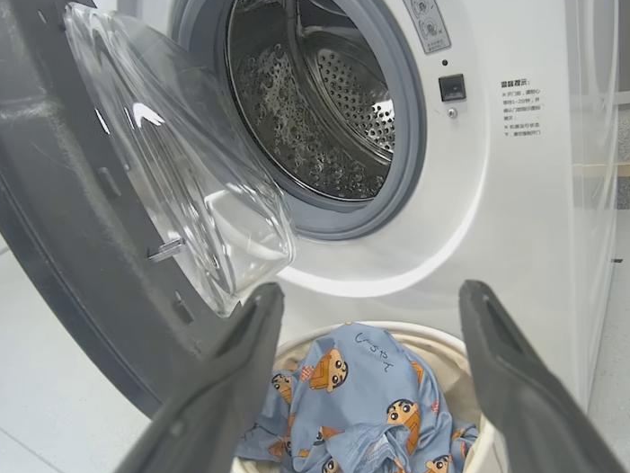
### Pick the nearer of the spot at pixel x=601, y=325 and the clothes at x=357, y=411.
Closer: the clothes at x=357, y=411

### In terms of depth, which comes first from the camera: the spot at pixel x=7, y=382 or the spot at pixel x=272, y=40?
The spot at pixel x=272, y=40 is closer.

### Determine whether the spot at pixel x=394, y=249 is located at a distance greater than 48 inches from the camera.
No

### What's the camera's distance to the spot at pixel x=468, y=414, in inches? Roughly is fine.
It's about 20 inches away.

### What's the depth of the spot at pixel x=616, y=2 in this frame, in inches? Roughly is fine.
Close to 21 inches.

### Estimate how far from the lens the spot at pixel x=605, y=28 is. Measure in inches. Roughly is fine.
It's roughly 18 inches from the lens.

### Estimate how far the spot at pixel x=468, y=414 lies from the spot at pixel x=601, y=325 in the physical scene. Measure in inches. Roughly is fine.
approx 11 inches

### Compute the norm of the vector from the clothes at x=357, y=411 to the spot at pixel x=272, y=40. Measure in inches. Roughly is fine.
Best guess: 22 inches.

